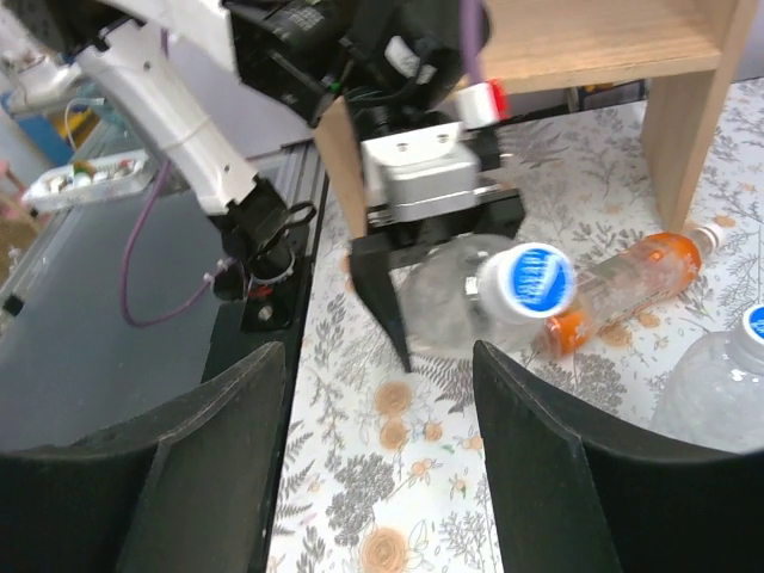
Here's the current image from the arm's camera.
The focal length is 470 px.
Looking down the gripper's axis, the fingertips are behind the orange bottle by 22.7 cm.
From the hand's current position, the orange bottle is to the right.
